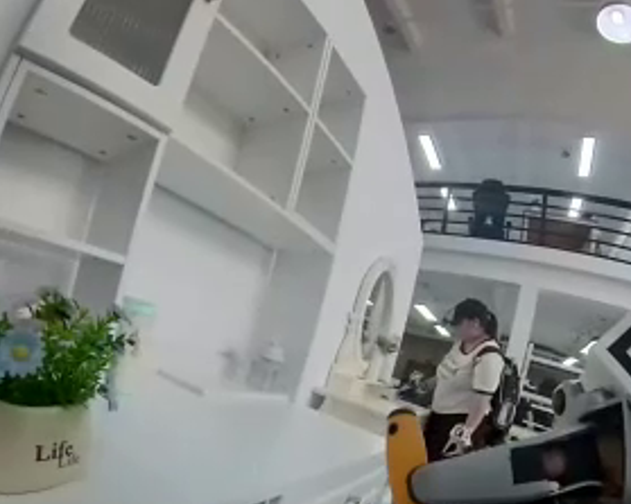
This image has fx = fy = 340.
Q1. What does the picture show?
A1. A tilted view of a white shelving unit and a potted plant, with a person wearing a backpack standing in the background and an orange and grey device at the lower right.

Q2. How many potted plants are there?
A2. There is one potted plant.

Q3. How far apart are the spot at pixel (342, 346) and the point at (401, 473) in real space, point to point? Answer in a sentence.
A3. The real-world distance between the spot at pixel (342, 346) and the point at (401, 473) is approximately 1.742 m.

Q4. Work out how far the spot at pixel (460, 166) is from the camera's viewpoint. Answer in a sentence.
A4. The distance between the lens and the spot at pixel (460, 166) is 5.013 m.

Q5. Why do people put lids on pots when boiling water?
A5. A lid traps heat, so the water boils faster.

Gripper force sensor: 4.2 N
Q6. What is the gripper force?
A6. 4.2 N.

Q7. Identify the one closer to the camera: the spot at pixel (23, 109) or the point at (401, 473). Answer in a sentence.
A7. Depth-wise, of the spot at pixel (23, 109) and the point at (401, 473), the nearer is the point at (401, 473).

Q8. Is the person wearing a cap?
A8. Yes, a dark cap.

